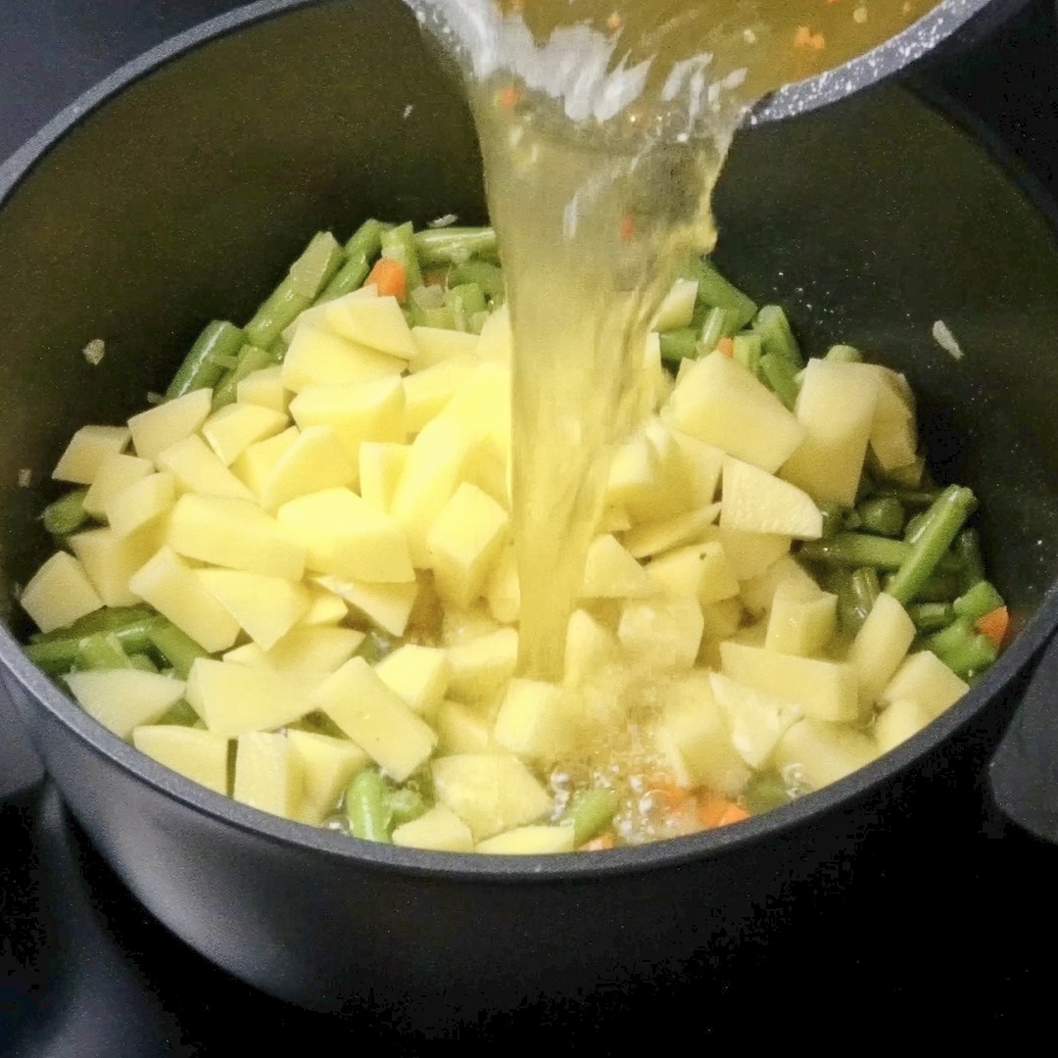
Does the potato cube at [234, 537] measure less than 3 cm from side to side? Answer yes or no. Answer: Yes
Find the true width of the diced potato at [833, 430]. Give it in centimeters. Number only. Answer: 1.5
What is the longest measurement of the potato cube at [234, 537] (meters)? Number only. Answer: 0.028
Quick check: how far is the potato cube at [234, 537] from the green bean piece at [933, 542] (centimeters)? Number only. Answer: 14.3
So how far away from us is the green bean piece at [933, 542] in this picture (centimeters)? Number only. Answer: 42.6
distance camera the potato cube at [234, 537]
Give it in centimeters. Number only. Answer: 40.9
